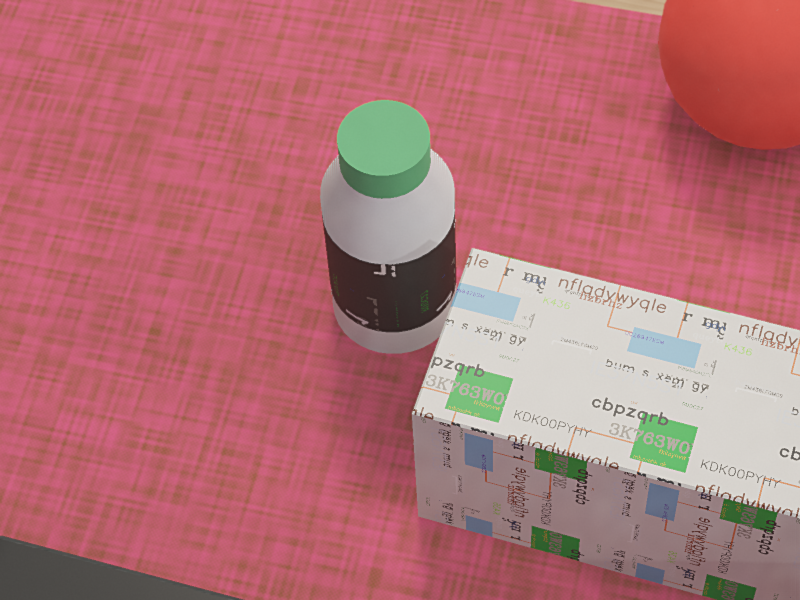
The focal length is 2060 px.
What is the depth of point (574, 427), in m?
0.633
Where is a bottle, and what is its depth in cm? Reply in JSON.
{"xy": [389, 229], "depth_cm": 67.2}
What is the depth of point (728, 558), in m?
0.653
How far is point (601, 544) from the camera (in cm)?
67.4
